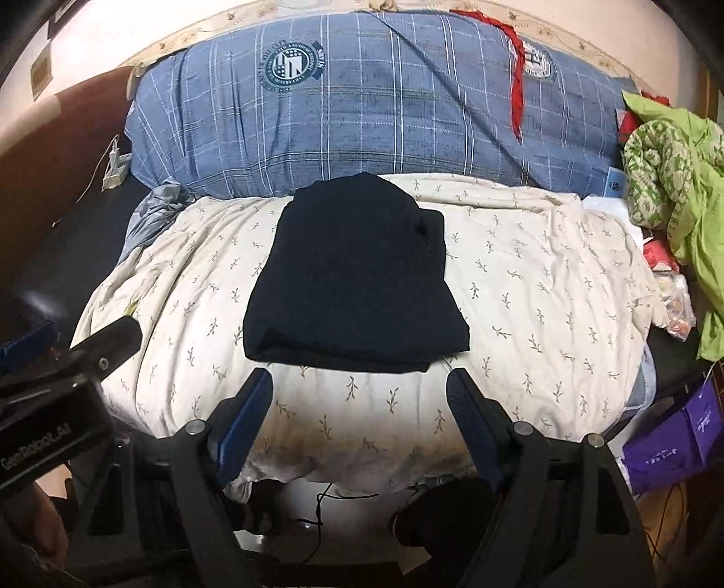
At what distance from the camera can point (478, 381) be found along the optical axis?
280mm

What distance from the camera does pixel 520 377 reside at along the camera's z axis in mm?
280

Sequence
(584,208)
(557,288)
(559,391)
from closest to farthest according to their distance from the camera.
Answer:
1. (559,391)
2. (557,288)
3. (584,208)

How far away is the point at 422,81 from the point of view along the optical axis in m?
0.463

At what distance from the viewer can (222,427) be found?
0.073 meters

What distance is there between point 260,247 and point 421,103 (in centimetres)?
45.9

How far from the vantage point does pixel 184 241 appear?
0.460m

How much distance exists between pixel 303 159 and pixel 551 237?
54.4 centimetres

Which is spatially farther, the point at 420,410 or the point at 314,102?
the point at 314,102

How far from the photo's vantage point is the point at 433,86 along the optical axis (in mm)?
466

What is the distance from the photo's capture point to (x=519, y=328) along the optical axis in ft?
1.035

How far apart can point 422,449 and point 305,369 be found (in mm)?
156

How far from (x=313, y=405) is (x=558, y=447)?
254 millimetres

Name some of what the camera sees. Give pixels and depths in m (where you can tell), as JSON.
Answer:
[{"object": "folded dark garment", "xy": [353, 281], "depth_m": 0.302}, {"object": "purple bag", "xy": [679, 429]}, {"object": "cream leaf-print quilt", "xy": [534, 289], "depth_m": 0.351}, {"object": "blue plaid duvet", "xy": [362, 113], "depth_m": 0.514}, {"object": "red strip", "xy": [516, 81]}]

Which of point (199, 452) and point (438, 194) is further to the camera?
point (438, 194)

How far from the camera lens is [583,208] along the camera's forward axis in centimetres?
45.3

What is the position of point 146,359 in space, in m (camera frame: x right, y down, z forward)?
(-0.308, 0.088, 0.308)

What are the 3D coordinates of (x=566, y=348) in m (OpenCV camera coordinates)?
(0.274, 0.066, 0.292)
